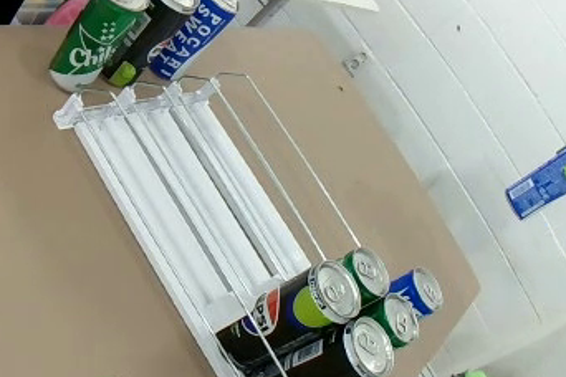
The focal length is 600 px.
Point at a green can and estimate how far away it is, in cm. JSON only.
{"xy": [363, 263], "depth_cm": 53.6}
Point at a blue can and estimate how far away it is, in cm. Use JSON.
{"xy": [416, 286], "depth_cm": 58.2}
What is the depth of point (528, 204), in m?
0.719
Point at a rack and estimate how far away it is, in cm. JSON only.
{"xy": [209, 229], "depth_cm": 64.0}
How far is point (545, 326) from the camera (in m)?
1.804
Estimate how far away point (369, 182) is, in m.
0.938
